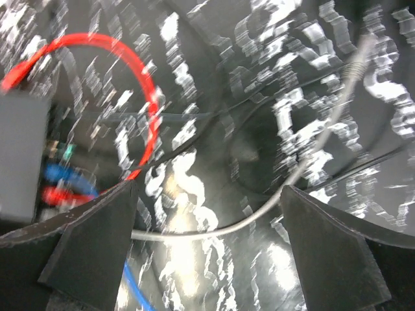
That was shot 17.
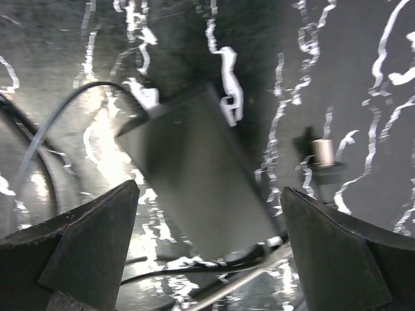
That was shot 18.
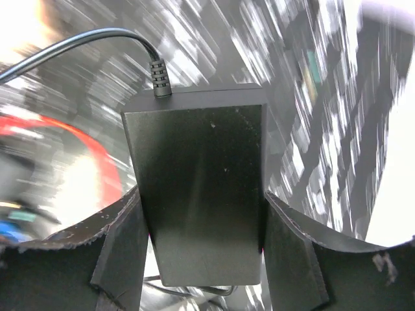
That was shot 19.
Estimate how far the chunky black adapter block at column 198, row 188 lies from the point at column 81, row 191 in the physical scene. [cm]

~33.7 cm

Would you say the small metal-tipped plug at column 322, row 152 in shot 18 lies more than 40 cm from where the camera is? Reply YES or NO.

NO

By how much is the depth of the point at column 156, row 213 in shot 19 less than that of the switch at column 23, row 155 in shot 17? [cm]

18.4 cm

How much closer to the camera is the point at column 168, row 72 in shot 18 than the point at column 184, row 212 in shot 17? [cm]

13.8 cm

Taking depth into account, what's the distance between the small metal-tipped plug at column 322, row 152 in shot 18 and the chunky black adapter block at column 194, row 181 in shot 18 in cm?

~8.7 cm

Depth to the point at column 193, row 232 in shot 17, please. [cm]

~29.1 cm

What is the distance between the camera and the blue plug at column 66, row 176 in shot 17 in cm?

~32.0 cm

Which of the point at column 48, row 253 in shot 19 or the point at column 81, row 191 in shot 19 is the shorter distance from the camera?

The point at column 48, row 253 in shot 19

